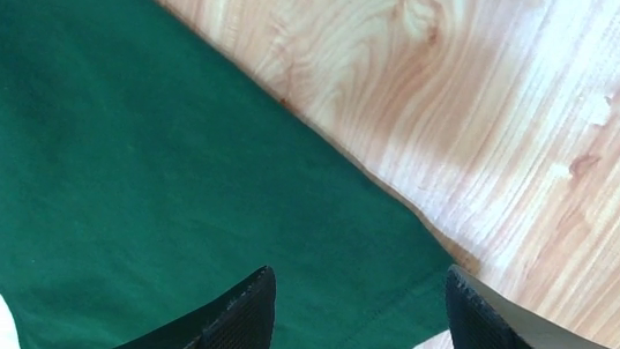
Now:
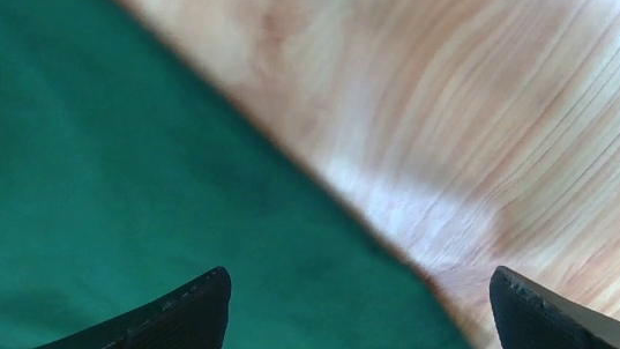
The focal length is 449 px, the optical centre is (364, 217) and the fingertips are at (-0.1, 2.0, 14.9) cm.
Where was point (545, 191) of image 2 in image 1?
[493, 208]
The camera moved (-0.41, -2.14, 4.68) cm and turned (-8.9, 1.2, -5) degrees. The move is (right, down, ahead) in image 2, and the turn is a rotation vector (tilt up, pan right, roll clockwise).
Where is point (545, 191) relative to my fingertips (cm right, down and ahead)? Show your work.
Same point in image 1: (493, 208)
Lens distortion: small
With the camera's turn undone = (493, 208) rotated by (8.9, -1.2, 5) degrees = (488, 149)
Disparity in x = 488 - 545 = -57 px
Pixels from centre = 488 - 364 = 124 px
Depth = (focal length * move right - pixels from centre * move ahead) / disparity = (449 * (-0.41) - 124 * 4.68) / (-57) = (-184.09 - 580.32) / (-57) = -764.41 / (-57) = 13.4 cm
Right of the camera = (x - centre x) * depth / focal length = (545 - 364) * 13.4 / 449 = 5.4 cm
Down from the camera = (y - centre y) * depth / focal length = (191 - 217) * 13.4 / 449 = -0.8 cm
From the fingertips = (right, down, depth) - fingertips = (5.4, -0.8, 13.4) - (-0.1, 2.0, 14.9) = (5.5, -2.8, -1.5) cm
Is that point where the fingertips would close? no
